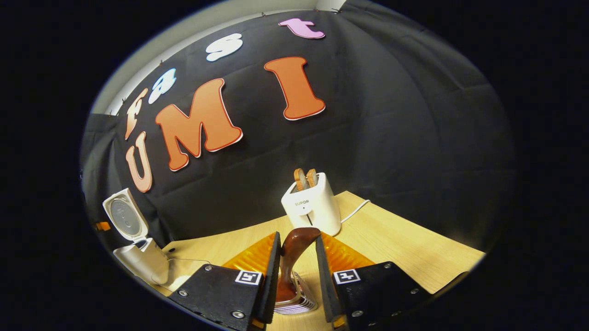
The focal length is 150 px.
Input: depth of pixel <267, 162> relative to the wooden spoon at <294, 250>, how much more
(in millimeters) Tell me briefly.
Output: 397 mm.
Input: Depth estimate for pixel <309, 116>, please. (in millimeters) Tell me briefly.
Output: Its depth is about 500 mm.
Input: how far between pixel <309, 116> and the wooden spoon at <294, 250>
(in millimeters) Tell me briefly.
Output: Roughly 489 mm in a straight line.
